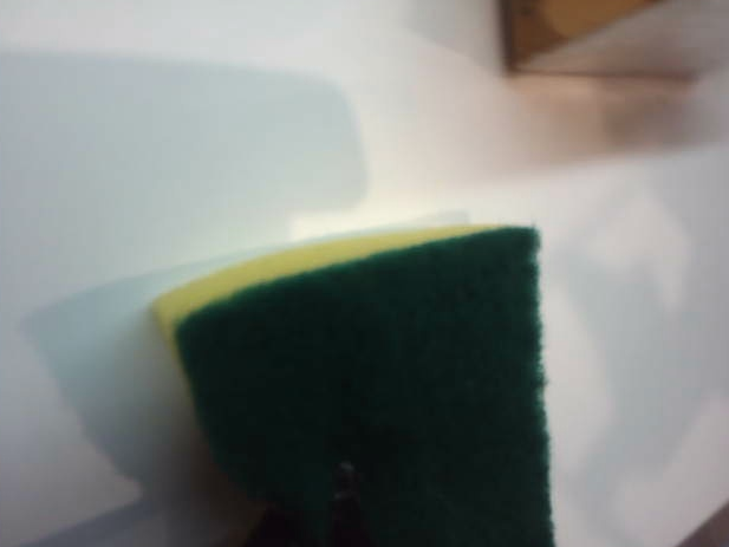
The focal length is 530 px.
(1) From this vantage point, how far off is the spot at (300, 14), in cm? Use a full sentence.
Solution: From where the picture was taken, the spot at (300, 14) is about 10.9cm away.
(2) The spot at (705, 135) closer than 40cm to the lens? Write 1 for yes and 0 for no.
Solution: 1
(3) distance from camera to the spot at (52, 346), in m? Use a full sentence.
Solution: Along the camera's viewing axis, the spot at (52, 346) is 0.088m out.
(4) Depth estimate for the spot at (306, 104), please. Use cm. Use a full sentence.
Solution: The distance from the camera to the spot at (306, 104) is 11.0cm.
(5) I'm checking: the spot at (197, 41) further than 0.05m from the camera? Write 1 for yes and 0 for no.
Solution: 1
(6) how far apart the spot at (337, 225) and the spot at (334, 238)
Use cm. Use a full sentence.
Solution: The spot at (337, 225) and the spot at (334, 238) are 0.3cm apart.
